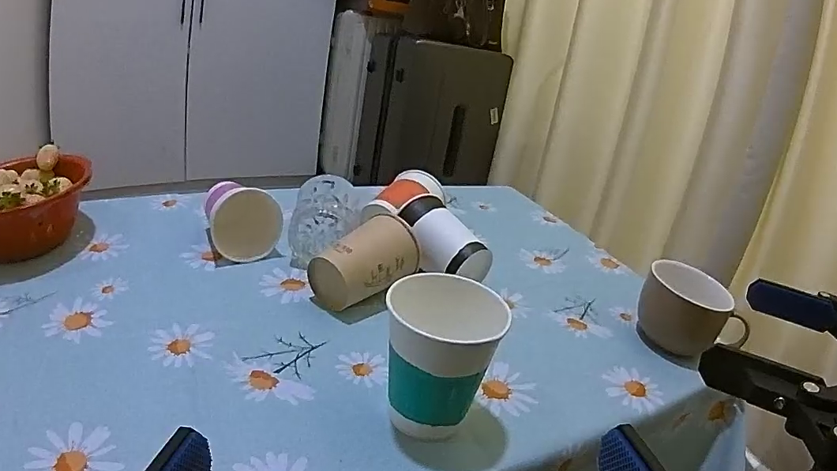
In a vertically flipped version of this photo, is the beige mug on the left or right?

Right

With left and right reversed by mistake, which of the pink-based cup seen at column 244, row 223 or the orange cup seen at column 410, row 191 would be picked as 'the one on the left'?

The orange cup

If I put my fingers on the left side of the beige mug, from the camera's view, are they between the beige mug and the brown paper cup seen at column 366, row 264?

Yes

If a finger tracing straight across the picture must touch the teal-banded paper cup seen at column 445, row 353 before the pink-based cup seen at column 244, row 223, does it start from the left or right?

Right

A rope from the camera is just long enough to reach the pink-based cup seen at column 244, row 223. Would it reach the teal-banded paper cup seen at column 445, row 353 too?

Yes

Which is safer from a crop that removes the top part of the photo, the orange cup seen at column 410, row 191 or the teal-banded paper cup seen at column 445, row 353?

The teal-banded paper cup

